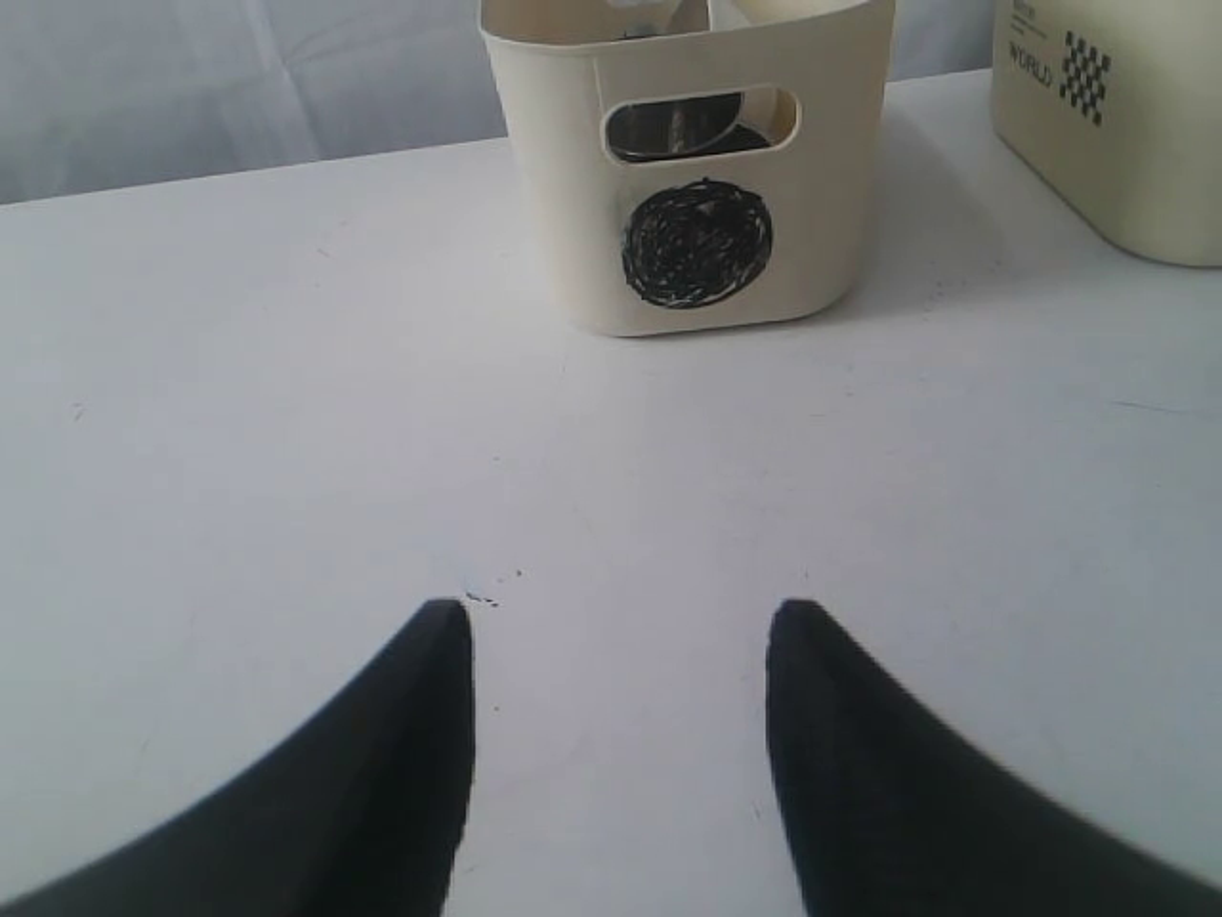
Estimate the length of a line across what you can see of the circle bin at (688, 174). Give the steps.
Physical size ≈ 14.3 cm
Opposite edges: (522, 169), (873, 169)
Size in pixels = 873 - 522 = 351 px
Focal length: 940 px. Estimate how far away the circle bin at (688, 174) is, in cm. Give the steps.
Distance = focal length · physical size / size in pixels = 940 · 14.3 / 351 = 38.3 cm
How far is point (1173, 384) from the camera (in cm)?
37.3
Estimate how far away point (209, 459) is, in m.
0.40
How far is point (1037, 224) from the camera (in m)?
0.49
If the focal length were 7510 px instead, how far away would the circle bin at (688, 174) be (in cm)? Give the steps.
Distance = focal length · physical size / size in pixels = 7510 · 14.3 / 351 = 306.0 cm
